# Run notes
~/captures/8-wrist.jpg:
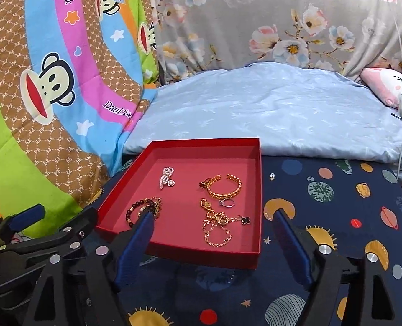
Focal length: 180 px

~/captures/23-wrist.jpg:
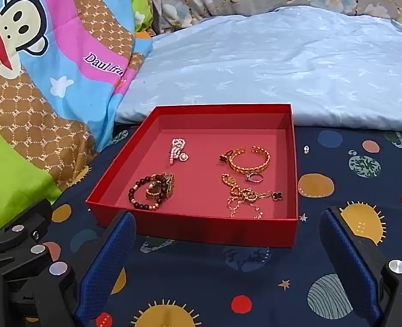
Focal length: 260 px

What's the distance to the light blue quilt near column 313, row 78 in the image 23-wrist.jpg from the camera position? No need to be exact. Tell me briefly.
Close to 51cm.

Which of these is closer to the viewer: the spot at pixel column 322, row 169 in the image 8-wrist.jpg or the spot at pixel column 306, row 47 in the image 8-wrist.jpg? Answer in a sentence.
The spot at pixel column 322, row 169 in the image 8-wrist.jpg is closest.

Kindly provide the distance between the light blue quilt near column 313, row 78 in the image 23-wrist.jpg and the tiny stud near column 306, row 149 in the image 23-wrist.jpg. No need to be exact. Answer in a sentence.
It comes to 21cm.

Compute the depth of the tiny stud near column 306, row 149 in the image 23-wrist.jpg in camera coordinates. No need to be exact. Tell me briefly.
Roughly 39cm.

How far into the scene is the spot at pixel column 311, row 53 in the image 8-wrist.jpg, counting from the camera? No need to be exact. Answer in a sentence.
It's roughly 77cm from the lens.

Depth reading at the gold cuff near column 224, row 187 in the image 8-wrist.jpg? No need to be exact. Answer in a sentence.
It's 32cm away.

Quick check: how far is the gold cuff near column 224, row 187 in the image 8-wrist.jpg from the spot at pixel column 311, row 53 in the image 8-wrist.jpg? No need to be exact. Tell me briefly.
Around 100cm, point to point.

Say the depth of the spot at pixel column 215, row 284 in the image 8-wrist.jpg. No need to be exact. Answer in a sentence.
That's 18cm.

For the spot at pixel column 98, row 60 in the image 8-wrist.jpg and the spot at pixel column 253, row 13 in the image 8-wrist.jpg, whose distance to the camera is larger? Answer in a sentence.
It would be the spot at pixel column 253, row 13 in the image 8-wrist.jpg.

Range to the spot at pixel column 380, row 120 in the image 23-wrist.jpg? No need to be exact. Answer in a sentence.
I'd say 37cm.

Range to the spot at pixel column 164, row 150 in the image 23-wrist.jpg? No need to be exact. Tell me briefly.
Somewhere near 44cm.

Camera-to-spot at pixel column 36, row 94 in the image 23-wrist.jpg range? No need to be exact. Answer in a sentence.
It's 44cm away.

